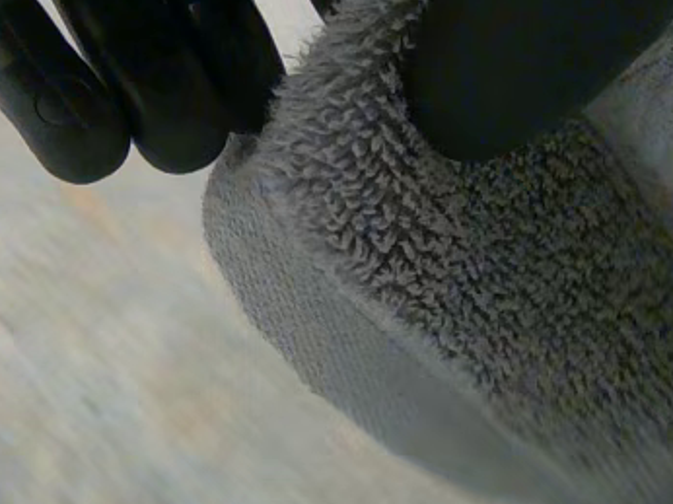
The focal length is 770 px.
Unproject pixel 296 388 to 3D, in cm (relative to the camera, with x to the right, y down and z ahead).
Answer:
(-3.1, 10.1, 58.1)

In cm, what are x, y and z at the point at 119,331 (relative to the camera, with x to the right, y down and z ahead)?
(-17.1, 6.2, 59.5)

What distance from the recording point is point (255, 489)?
0.578m

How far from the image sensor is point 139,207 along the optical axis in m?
0.598

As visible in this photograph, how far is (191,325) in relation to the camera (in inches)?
23.23

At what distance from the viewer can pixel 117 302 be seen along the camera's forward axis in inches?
23.47

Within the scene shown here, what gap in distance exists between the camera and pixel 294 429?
579mm

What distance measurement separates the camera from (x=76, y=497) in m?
0.592

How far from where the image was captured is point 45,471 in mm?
595

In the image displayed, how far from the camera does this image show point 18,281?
1.982ft

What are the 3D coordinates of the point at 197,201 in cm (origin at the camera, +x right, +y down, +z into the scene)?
(-11.0, -4.0, 59.5)

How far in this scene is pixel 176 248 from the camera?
0.594 metres
